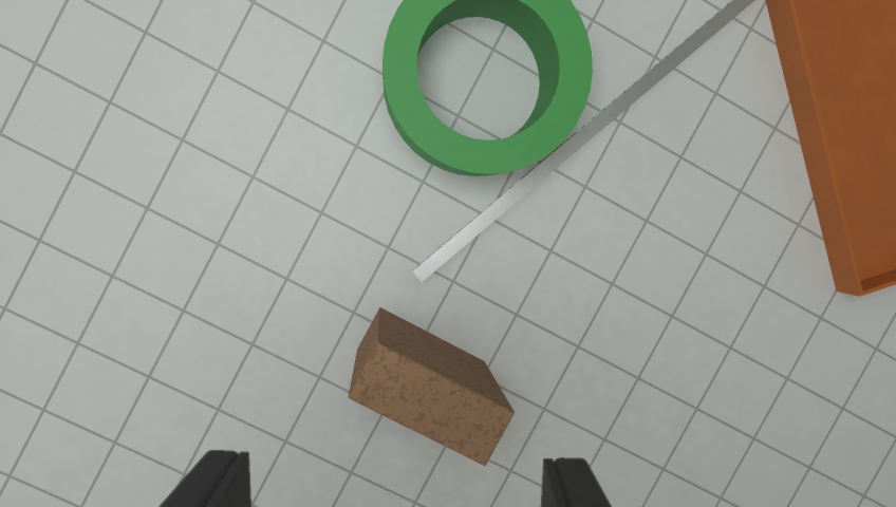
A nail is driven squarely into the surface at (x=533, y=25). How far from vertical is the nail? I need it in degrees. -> 90 degrees
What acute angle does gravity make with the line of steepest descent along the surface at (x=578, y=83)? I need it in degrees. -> 90 degrees
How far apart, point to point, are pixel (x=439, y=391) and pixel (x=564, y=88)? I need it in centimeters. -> 17.2 cm
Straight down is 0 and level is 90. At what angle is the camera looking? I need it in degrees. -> 7 degrees
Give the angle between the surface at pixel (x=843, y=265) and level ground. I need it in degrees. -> 90 degrees
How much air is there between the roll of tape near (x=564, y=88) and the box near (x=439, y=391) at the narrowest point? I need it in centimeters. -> 9.1 cm
